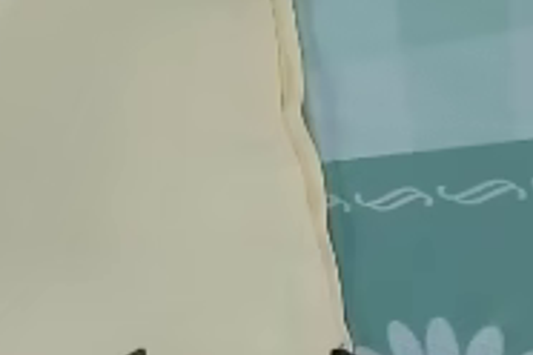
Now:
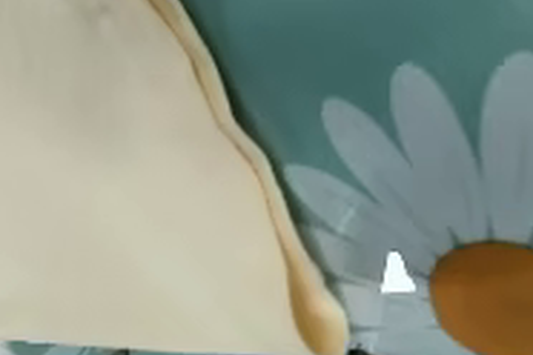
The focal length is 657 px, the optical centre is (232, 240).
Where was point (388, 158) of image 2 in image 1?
[416, 349]
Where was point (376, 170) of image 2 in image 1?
[408, 353]
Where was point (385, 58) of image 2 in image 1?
[429, 304]
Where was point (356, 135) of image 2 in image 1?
[403, 335]
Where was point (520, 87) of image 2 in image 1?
[487, 332]
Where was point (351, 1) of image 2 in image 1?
[420, 276]
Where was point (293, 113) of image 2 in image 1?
[372, 316]
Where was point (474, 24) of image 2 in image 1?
[473, 302]
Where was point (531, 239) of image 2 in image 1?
out of view
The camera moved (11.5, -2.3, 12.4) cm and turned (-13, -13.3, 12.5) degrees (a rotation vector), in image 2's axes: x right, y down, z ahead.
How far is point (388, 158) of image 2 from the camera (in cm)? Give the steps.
In image 1: (416, 349)
Lens distortion: small
Without the rotation = (416, 349) rotated by (13, 13.3, -12.5) degrees = (598, 139)
Disparity in x = 598 − 388 = 210 px
Pixels from centre = 598 − 232 = 366 px
Depth = (focal length × move right − pixels from centre × move ahead) ÷ disparity = (657 × 11.5 − 366 × 12.4) ÷ 210 = (7555.5 − 4538.4) ÷ 210 = 3017.1 ÷ 210 = 14.4 cm
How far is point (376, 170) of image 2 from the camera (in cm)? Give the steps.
In image 1: (408, 353)
Lens distortion: small
Without the rotation = (408, 353) rotated by (13, 13.3, -12.5) degrees = (589, 145)
Disparity in x = 589 − 376 = 213 px
Pixels from centre = 589 − 232 = 357 px
Depth = (focal length × move right − pixels from centre × move ahead) ÷ disparity = (657 × 11.5 − 357 × 12.4) ÷ 213 = (7555.5 − 4426.8) ÷ 213 = 3128.7 ÷ 213 = 14.7 cm
